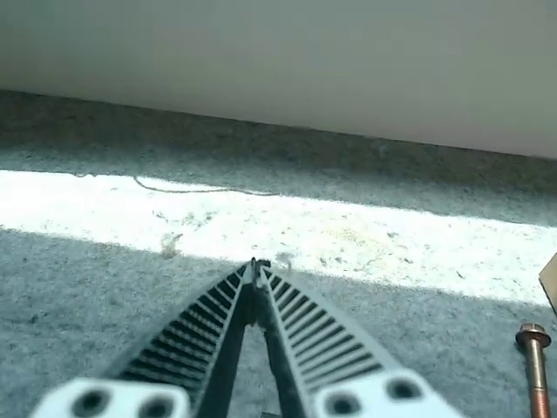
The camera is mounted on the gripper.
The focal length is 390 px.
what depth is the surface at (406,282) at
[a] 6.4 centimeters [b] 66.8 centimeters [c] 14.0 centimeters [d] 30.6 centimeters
[d]

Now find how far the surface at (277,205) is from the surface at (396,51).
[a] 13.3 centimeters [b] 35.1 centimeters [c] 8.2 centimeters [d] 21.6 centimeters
[d]

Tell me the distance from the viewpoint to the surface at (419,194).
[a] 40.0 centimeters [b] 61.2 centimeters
[a]

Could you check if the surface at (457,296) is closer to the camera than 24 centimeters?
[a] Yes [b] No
[b]

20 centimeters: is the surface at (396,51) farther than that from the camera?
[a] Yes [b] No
[a]

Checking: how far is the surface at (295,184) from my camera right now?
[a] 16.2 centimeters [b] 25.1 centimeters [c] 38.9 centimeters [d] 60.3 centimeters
[c]

